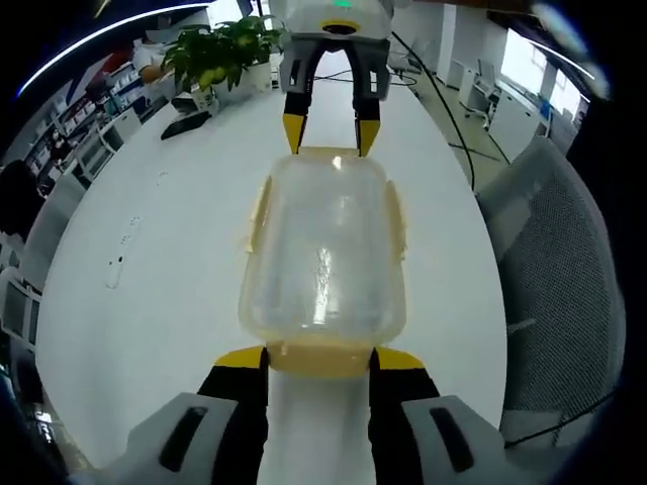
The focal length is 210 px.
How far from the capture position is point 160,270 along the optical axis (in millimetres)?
238

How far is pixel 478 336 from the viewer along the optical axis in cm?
17.8

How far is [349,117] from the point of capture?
0.40m

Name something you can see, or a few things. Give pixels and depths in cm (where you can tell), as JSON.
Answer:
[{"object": "long white table", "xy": [153, 303], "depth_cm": 21.4}, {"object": "clear plastic food container", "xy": [325, 258]}, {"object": "grey mesh chair", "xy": [566, 292]}, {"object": "potted plant", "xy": [216, 50]}]

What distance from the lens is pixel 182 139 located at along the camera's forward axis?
0.43 m

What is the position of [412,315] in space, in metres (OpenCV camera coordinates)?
(0.095, 0.067, 0.199)

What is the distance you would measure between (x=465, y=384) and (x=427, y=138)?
17.07 inches

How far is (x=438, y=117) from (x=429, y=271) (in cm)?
273.5

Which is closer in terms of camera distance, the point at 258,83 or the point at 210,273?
the point at 210,273

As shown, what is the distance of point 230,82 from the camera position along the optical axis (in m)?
0.42

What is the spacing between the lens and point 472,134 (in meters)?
1.81

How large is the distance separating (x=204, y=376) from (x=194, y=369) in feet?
0.05

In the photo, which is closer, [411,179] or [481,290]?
[481,290]

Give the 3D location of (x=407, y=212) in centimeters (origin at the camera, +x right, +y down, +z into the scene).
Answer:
(11.5, -5.0, 26.4)

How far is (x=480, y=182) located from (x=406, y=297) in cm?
191.4

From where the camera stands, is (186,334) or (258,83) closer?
(186,334)

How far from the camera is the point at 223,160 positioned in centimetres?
34.6

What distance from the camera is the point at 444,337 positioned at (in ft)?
0.60
